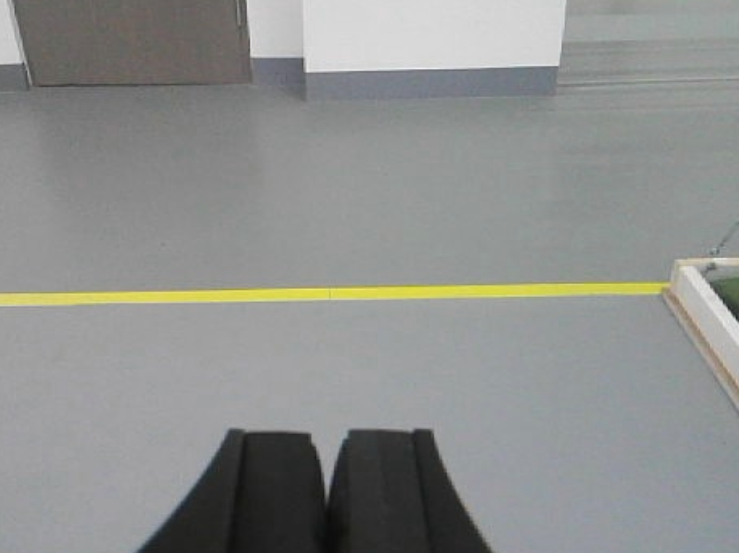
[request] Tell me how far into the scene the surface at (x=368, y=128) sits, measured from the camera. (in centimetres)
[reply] ~277.8 centimetres
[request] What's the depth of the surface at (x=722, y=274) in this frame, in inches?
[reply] ~68.9 inches
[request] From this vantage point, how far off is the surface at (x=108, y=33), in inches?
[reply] ~123.9 inches
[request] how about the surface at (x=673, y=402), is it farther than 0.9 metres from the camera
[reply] yes
